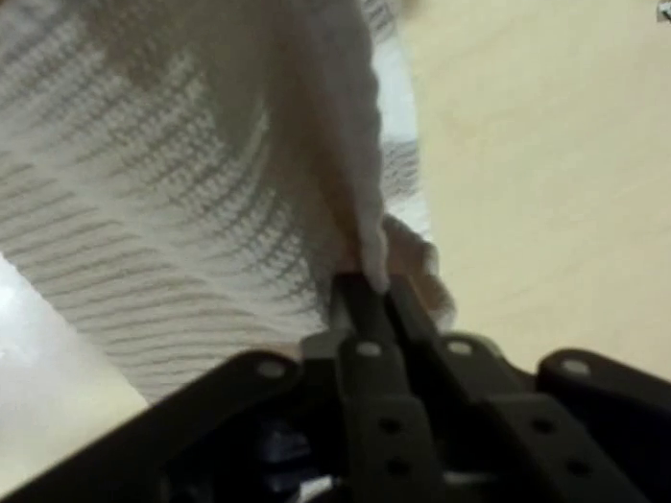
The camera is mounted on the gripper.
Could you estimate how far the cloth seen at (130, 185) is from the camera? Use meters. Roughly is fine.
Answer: Approximately 0.17 meters.
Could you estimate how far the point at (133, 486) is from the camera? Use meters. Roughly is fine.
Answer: Approximately 0.09 meters.
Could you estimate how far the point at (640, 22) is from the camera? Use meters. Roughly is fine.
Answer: Approximately 0.38 meters.
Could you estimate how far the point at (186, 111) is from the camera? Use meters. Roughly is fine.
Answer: Approximately 0.16 meters.
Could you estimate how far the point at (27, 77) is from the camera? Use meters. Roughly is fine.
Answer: Approximately 0.16 meters.
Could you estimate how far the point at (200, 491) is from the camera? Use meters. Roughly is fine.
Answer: Approximately 0.11 meters.
